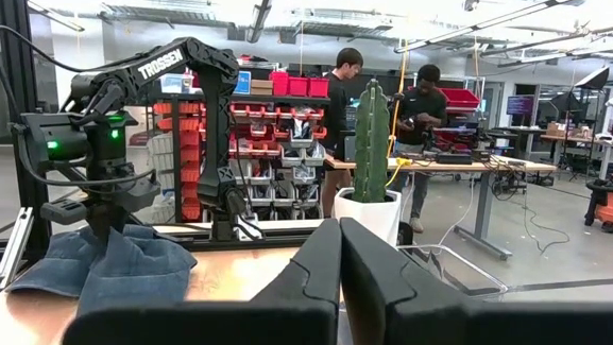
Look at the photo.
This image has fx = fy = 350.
closer one (the point at x=511, y=233, the point at x=487, y=171)	The point at x=487, y=171.
the point at x=276, y=261 depth	0.71 metres.
lens-to-point at x=182, y=168 distance	2.58 metres.
depth of the point at x=303, y=83	2.33 metres.
depth at the point at x=171, y=24	5.22 metres.
depth at the point at x=586, y=65	5.60 metres.
